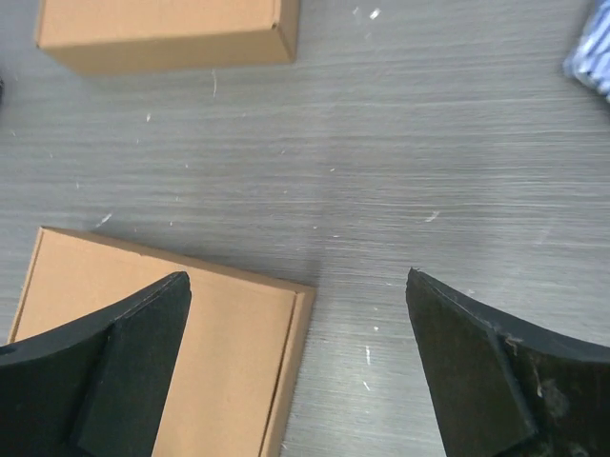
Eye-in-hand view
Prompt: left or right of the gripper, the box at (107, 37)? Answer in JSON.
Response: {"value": "left"}

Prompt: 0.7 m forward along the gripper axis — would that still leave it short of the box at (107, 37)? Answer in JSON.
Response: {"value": false}

